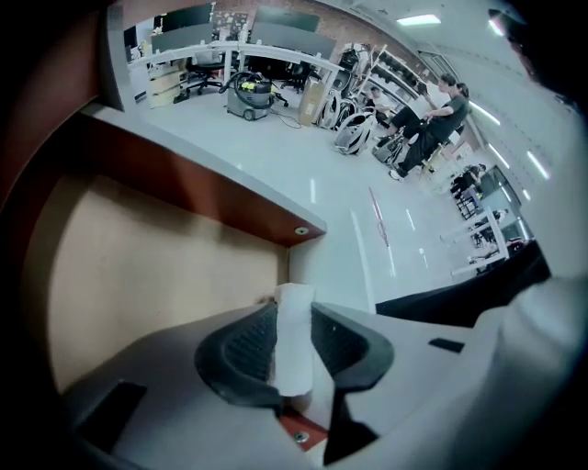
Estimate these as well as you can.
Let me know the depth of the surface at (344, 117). 144.2 cm.
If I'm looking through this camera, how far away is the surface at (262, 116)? 124.0 cm.
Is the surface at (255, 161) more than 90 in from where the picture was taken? No.
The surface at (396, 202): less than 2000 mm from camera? Yes.
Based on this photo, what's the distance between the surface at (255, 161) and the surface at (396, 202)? 144.9 cm.
